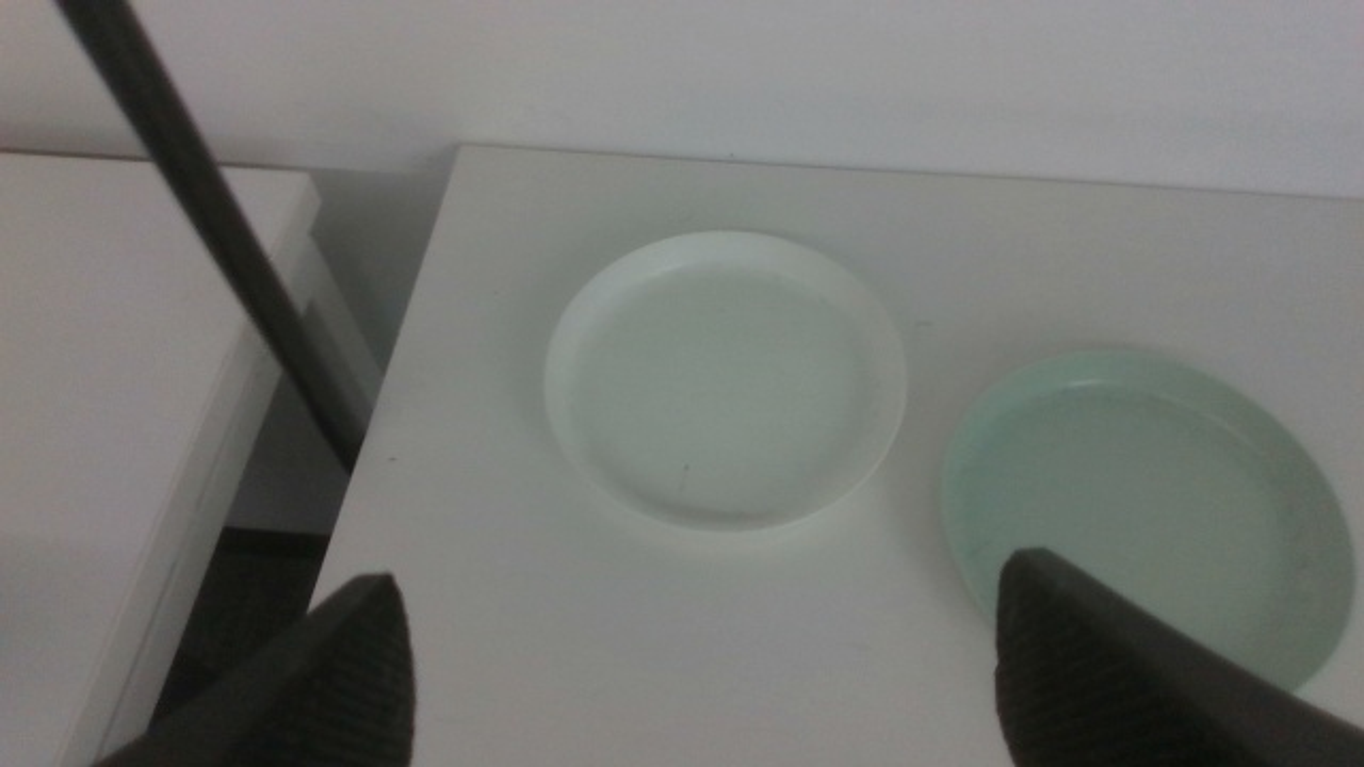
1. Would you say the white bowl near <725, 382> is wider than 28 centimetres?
No
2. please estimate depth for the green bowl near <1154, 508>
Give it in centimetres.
Roughly 48.6 centimetres.
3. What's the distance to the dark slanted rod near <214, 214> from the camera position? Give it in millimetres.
Depth: 370 millimetres.
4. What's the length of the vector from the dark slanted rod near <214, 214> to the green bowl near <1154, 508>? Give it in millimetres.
roughly 449 millimetres
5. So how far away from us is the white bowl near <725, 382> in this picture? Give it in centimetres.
Maybe 52.6 centimetres.
